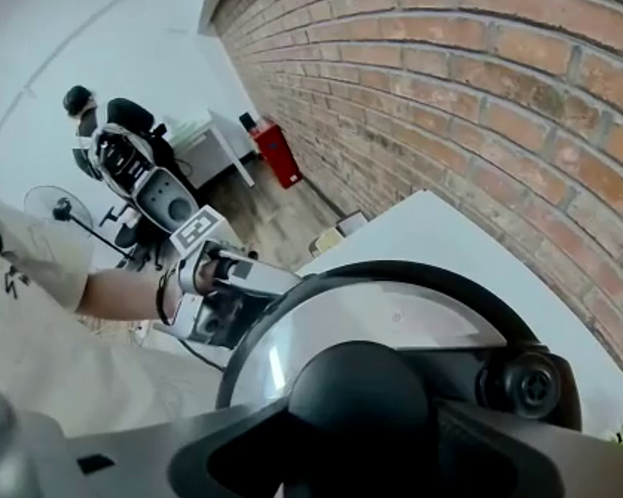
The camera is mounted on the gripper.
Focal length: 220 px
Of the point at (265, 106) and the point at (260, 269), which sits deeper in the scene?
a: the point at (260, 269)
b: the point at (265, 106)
b
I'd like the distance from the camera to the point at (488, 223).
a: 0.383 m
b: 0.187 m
a
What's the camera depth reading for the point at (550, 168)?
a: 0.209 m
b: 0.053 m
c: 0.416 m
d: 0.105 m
a
